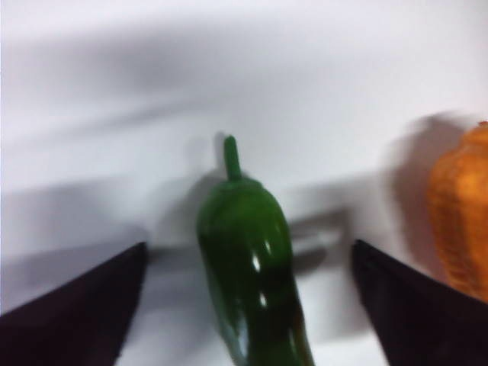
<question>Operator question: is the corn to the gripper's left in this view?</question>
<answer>No</answer>
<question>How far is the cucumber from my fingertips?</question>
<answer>That's about 24 mm.</answer>
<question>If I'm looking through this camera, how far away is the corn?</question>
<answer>Close to 113 mm.</answer>
